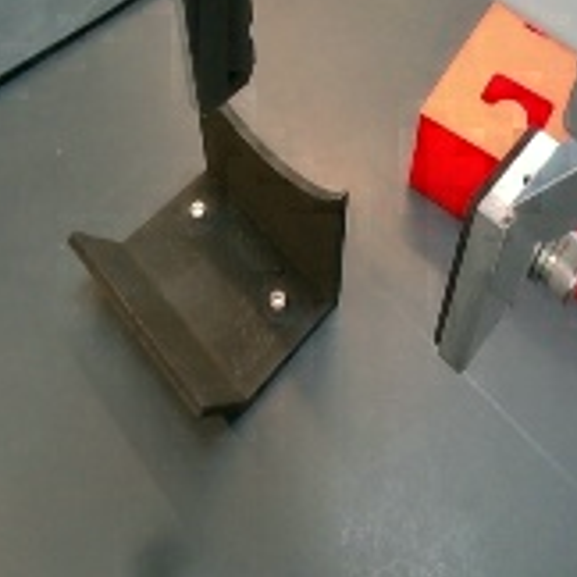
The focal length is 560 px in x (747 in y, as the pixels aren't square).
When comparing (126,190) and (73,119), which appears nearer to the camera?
(126,190)

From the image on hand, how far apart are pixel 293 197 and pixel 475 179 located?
119 millimetres

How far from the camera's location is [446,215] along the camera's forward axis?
0.373 meters

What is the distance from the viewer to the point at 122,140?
409mm

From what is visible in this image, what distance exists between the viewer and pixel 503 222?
106mm

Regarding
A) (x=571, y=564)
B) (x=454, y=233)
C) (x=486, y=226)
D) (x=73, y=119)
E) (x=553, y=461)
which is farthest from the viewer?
(x=73, y=119)

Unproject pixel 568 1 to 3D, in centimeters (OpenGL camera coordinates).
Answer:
(3.4, 2.6, -6.7)

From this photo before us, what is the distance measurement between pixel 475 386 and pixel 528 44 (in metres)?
0.186

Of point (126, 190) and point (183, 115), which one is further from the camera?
point (183, 115)

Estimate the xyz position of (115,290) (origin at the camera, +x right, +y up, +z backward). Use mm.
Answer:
(-94, -1, -304)

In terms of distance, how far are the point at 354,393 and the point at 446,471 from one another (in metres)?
0.059

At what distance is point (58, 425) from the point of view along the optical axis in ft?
1.018

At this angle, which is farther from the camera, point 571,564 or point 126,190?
point 126,190

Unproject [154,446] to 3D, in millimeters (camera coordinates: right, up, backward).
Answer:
(-73, -65, -304)

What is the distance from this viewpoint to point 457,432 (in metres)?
0.304

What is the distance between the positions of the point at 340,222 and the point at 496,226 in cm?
18.8

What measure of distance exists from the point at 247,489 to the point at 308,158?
0.187 m

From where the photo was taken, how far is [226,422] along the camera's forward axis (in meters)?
0.309

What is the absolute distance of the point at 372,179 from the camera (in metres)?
0.389

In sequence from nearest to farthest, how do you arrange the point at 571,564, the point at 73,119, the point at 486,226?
1. the point at 486,226
2. the point at 571,564
3. the point at 73,119

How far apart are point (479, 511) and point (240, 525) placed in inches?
4.87

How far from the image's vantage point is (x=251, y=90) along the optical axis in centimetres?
43.2

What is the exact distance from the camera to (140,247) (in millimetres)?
356
